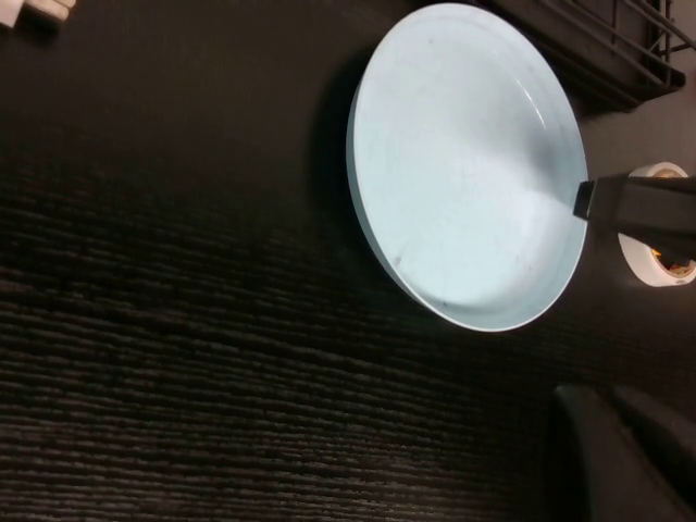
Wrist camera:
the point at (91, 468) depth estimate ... 11.0in
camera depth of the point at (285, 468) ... 12.9in
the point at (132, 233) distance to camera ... 12.0in
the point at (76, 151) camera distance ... 11.6in
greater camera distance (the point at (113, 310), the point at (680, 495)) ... The point at (113, 310)
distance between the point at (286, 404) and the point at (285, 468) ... 1.2in
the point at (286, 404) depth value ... 13.1in
